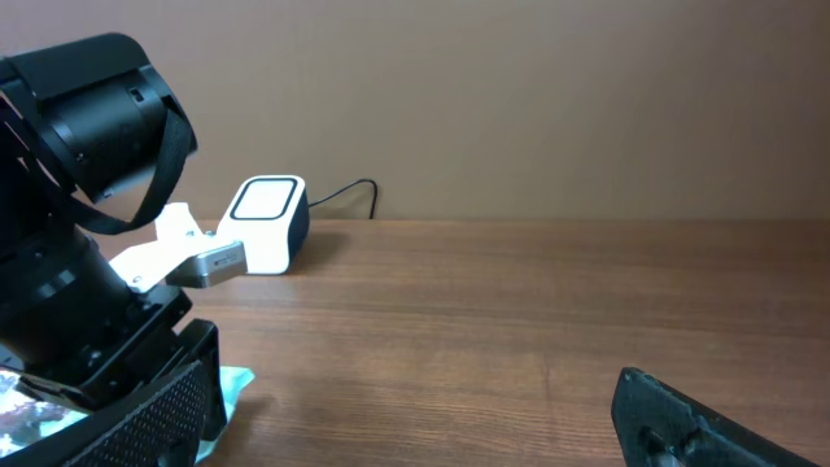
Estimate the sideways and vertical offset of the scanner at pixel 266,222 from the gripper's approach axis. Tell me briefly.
Move 17.3 cm left and 12.5 cm down.

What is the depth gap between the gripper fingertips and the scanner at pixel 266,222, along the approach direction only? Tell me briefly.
About 38.3 cm along the axis.

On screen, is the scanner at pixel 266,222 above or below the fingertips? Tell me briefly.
In the picture, the scanner at pixel 266,222 is above the fingertips.

